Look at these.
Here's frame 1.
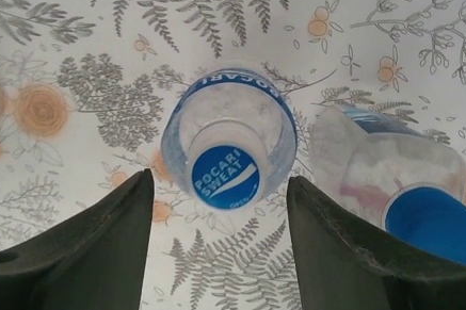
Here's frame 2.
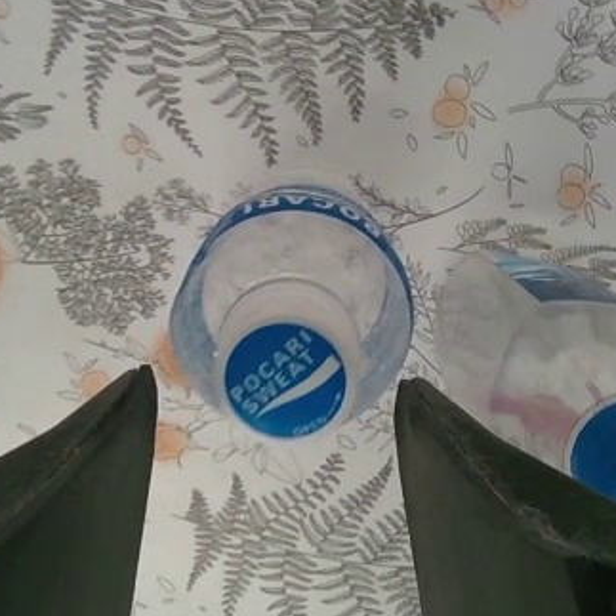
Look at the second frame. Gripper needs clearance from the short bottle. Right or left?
left
